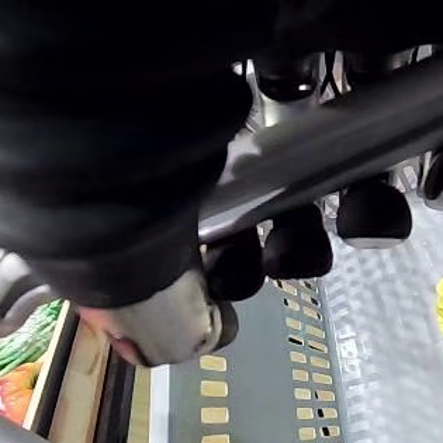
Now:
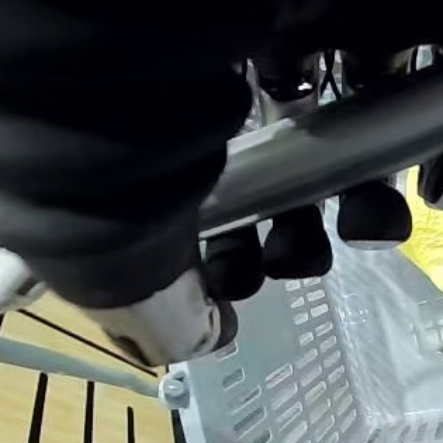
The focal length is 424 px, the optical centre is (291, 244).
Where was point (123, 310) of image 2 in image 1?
on the gripper
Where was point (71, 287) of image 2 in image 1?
on the gripper
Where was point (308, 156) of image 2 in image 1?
moved
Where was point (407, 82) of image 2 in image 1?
on the gripper
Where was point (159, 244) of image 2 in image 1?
on the gripper
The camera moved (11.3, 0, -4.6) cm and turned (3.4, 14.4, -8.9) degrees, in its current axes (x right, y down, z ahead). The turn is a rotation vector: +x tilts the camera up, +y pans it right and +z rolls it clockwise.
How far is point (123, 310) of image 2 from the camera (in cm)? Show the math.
In image 1: it moves with the camera, so can't triangulate
Estimated depth ≈ 7.5 cm
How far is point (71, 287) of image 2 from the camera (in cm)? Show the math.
In image 1: it moves with the camera, so can't triangulate
Estimated depth ≈ 6.6 cm
